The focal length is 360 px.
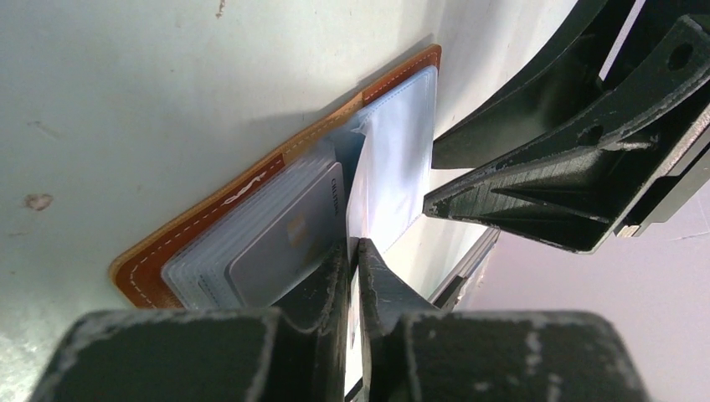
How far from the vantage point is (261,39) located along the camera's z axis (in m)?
0.095

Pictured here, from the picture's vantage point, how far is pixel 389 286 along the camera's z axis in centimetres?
9.2

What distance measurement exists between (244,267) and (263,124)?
42mm

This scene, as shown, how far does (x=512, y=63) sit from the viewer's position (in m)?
0.292

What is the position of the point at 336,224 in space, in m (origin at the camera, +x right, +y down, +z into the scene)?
(-0.008, 0.008, 0.141)

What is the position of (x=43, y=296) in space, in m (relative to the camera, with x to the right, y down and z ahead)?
(-0.068, 0.020, 0.078)

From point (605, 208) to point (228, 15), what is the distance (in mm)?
159

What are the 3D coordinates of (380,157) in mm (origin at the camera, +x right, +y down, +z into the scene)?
(10, -20, 157)

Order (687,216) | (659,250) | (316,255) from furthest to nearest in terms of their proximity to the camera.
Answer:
1. (659,250)
2. (687,216)
3. (316,255)

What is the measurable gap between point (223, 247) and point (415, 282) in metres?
0.253

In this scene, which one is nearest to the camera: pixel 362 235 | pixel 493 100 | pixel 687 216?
pixel 362 235

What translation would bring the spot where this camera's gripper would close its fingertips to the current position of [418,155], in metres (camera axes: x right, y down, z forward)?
(0.033, -0.042, 0.037)

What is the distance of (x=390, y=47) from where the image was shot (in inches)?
5.69

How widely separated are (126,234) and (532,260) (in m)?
0.670

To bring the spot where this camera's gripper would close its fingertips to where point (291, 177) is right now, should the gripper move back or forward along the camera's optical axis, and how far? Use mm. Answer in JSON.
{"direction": "back", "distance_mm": 31}

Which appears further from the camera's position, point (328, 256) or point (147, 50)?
point (328, 256)

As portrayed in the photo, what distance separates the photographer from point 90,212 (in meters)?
0.078

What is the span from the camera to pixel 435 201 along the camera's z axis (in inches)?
6.82

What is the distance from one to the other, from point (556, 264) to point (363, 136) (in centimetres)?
59.7

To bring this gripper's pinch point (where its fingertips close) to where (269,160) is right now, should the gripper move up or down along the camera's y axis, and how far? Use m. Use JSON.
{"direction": "up", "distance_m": 0.031}

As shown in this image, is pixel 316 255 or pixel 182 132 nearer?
pixel 182 132

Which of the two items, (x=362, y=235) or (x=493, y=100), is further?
(x=493, y=100)

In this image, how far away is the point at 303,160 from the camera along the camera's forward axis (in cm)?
12.5

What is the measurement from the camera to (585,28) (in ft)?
0.498

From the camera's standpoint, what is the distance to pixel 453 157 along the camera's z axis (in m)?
0.206

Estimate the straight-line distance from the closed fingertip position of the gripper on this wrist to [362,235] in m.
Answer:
0.011

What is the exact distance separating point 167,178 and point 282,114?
0.130 feet
